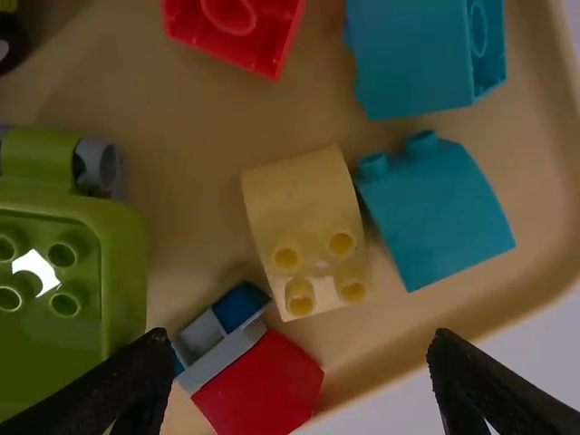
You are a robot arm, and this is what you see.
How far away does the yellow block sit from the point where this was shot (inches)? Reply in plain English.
The camera is separated from the yellow block by 4.1 inches.
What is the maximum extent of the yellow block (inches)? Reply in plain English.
Measured end to end, the yellow block is approximately 1.9 inches.
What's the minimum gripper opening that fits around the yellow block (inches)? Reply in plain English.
A gripper closing on the yellow block needs an opening of about 1.3 inches.
